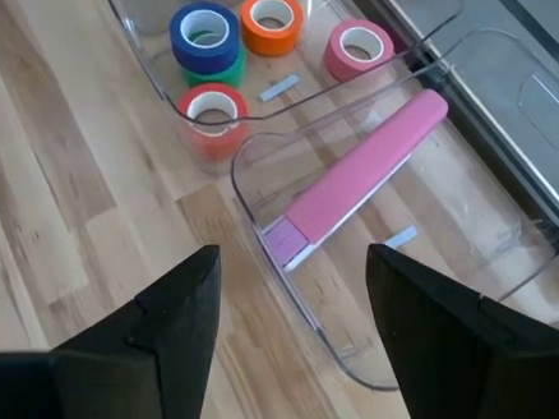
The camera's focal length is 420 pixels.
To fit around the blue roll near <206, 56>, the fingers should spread 2.3 inches.
